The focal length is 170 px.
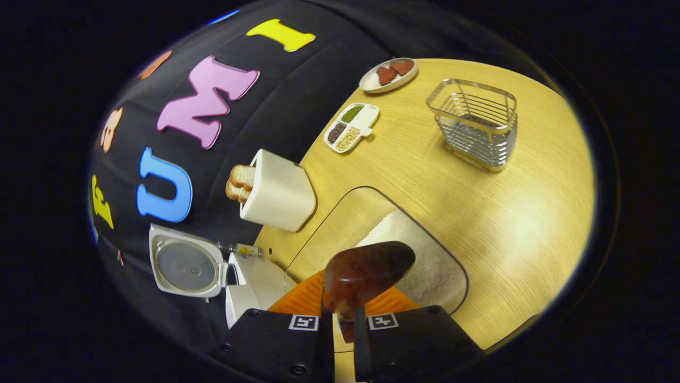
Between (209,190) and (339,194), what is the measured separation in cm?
55.8

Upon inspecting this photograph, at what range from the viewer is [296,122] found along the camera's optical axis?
584 millimetres

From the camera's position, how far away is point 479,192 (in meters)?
0.163

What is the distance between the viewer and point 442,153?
22.0cm

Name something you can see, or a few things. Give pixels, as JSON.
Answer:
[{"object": "desk", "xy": [494, 202]}, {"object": "clear tray", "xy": [451, 268]}, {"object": "wooden spoon", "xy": [366, 274]}]

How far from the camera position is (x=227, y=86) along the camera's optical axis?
373mm

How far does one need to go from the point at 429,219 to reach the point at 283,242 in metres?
0.416

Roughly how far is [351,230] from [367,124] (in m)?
0.263

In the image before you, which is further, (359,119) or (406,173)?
(359,119)

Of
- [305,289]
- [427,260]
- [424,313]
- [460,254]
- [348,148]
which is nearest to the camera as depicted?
[424,313]

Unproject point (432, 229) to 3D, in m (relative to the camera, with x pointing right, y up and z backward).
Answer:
(0.121, -0.050, -0.199)

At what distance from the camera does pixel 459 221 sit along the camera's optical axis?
0.175m

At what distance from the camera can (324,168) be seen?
44.2 cm

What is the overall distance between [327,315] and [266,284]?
0.761 feet

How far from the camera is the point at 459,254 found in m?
0.159

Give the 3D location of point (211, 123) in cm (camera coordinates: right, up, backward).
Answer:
(-46.7, 29.2, -42.0)

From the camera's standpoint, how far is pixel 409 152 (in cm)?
26.7

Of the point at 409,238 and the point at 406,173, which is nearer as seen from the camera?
the point at 409,238
